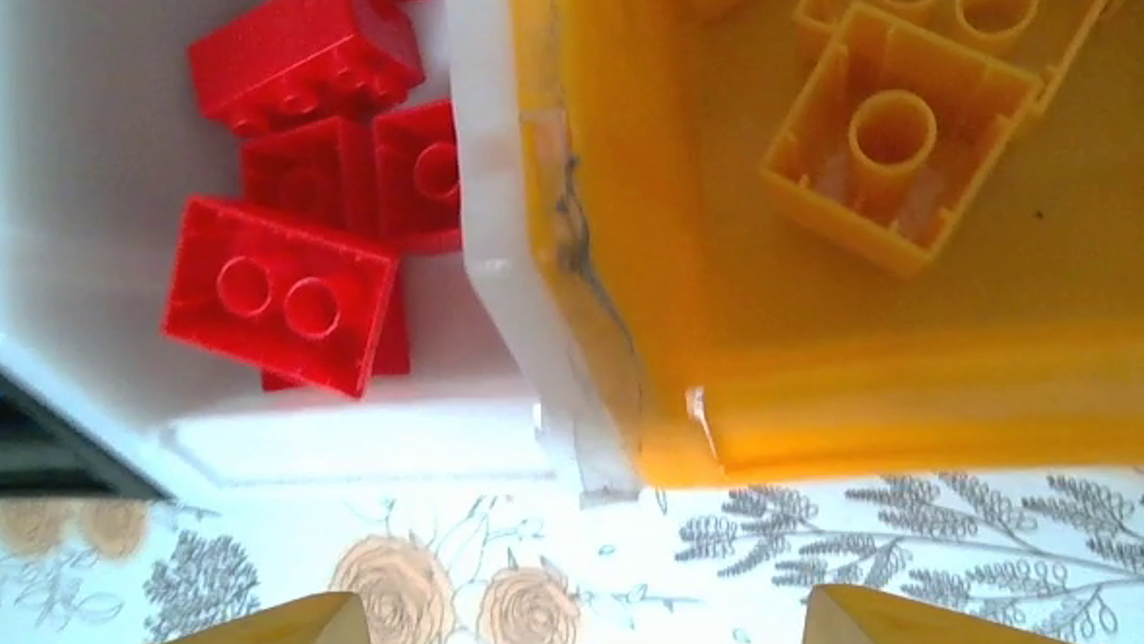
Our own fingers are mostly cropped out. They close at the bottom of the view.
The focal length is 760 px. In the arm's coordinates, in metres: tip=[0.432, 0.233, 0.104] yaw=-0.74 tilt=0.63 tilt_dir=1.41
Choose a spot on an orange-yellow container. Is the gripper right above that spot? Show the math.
Orange-yellow container: pixel (621, 78)
Where the gripper would land: (722, 516)
Offset right in the picture: about -0.001 m
Offset up in the picture: about 0.077 m
Picture right, in the arm's axes = (cos(yaw), sin(yaw)) = (cos(-0.74), sin(-0.74)) = (0.738, -0.674)
Picture up, in the arm's axes = (-sin(yaw), cos(yaw)) = (0.674, 0.738)
Move = offset right * picture right + offset up * picture up = -0.001 * (0.738, -0.674) + 0.077 * (0.674, 0.738) = (0.051, 0.058) m
Target = tip + move = (0.432, 0.233) + (0.051, 0.058) = (0.483, 0.291) m
Distance to move = sqrt(0.051^2 + 0.058^2) = 0.077 m
Lined up (within 0.02 m)? 0.077 >= 0.02, so no
